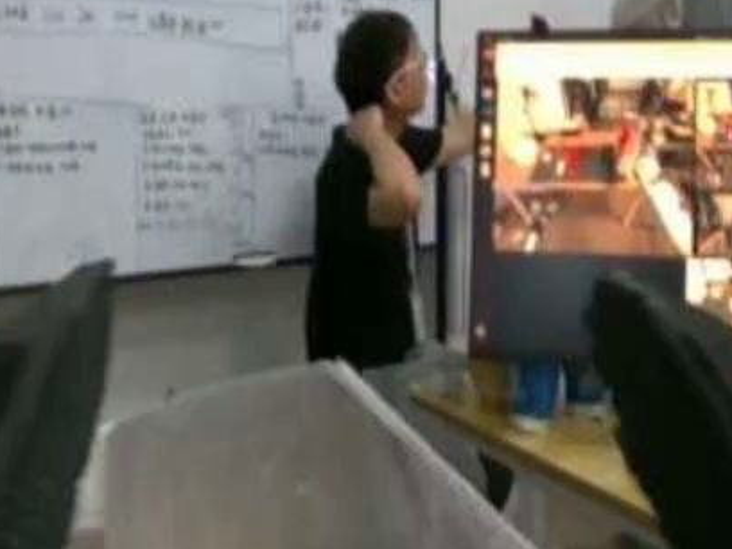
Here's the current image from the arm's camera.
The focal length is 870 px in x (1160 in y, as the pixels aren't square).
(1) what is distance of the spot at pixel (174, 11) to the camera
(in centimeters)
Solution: Roughly 248.1 cm.
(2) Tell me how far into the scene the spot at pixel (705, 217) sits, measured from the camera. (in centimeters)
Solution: About 126.5 cm.
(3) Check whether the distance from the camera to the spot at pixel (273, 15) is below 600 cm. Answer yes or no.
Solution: Yes
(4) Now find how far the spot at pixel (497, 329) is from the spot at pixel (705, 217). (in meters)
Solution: roughly 0.308 m
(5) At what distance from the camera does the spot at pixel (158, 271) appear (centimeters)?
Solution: Maybe 251.7 cm.
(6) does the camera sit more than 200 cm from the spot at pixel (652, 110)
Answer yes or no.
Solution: No
